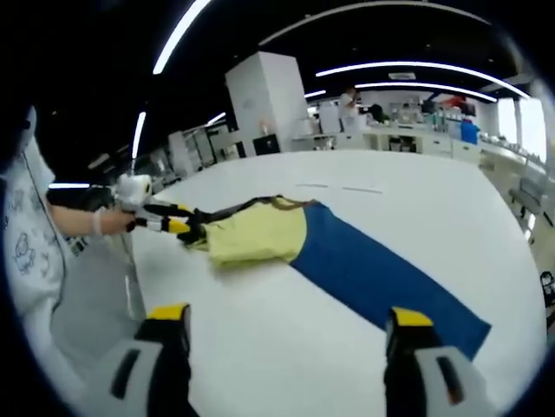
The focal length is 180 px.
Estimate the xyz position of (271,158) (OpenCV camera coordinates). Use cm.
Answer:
(-9.3, -44.4, 118.7)

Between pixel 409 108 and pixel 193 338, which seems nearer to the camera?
pixel 193 338

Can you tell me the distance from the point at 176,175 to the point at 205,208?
568.3cm

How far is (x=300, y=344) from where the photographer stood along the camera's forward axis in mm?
172

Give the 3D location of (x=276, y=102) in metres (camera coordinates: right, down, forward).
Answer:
(-0.160, -2.078, 2.639)

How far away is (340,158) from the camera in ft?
2.63

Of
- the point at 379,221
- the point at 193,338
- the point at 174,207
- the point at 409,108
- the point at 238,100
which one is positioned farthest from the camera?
the point at 409,108

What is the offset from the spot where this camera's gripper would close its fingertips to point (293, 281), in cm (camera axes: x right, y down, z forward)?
(0.1, 3.0, 13.3)

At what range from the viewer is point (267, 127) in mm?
2878

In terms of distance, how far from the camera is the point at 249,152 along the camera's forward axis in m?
3.42

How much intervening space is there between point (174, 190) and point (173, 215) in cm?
112.3

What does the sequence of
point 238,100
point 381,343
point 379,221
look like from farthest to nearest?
point 238,100 → point 379,221 → point 381,343

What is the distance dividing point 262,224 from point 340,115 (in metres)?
2.52

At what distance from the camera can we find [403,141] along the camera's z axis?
3551 mm

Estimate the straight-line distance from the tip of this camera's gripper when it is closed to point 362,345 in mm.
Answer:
106

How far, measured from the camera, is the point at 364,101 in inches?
190.38

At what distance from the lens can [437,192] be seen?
353mm

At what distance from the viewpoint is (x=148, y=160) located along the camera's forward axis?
4.31m

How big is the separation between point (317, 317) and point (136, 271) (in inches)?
19.41

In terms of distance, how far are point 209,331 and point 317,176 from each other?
1.913 ft

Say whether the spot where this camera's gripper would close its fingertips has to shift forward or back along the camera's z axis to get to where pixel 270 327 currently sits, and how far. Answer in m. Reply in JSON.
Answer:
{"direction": "forward", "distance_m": 0.073}

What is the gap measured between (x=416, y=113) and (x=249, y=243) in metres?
5.99

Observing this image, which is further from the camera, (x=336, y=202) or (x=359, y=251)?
(x=336, y=202)

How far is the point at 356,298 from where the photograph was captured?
0.20 meters

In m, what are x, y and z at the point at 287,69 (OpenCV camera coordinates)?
(0.039, -3.033, 2.644)

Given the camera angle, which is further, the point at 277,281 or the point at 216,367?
the point at 277,281

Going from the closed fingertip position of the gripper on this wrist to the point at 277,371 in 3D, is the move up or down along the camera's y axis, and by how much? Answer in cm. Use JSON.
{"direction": "down", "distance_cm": 10.2}
